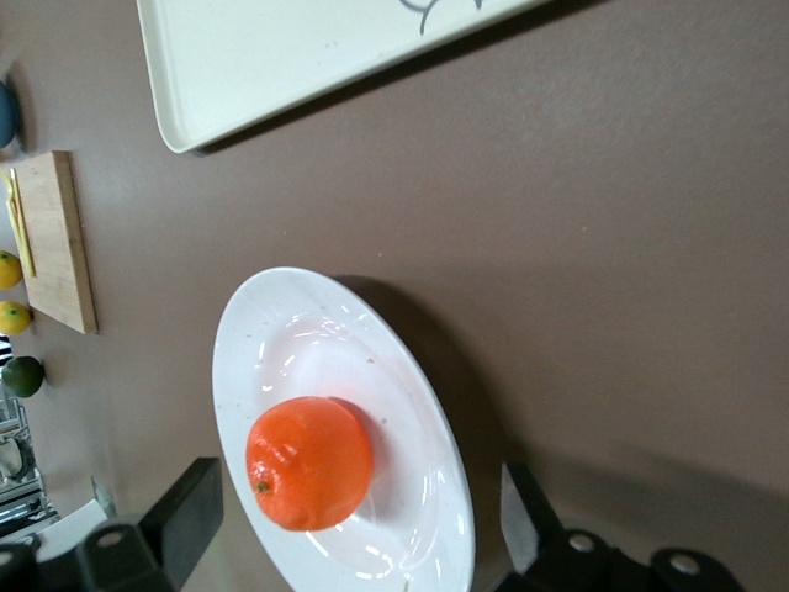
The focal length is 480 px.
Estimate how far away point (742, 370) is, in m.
0.155
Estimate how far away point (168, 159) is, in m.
0.411
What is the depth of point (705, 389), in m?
0.164
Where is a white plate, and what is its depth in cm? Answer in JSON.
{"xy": [297, 336], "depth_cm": 30.2}
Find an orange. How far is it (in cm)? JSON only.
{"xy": [308, 447], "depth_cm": 25.1}
